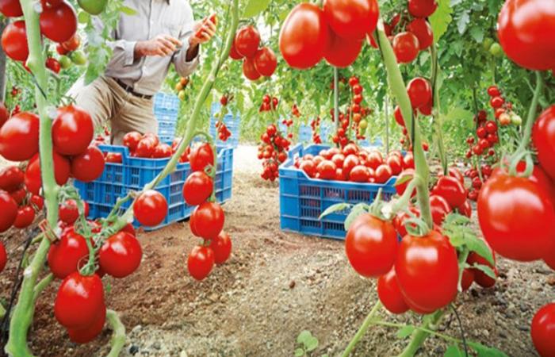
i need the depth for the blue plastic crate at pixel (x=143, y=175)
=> ~1.96 metres.
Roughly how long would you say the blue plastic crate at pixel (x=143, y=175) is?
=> ~0.58 metres.
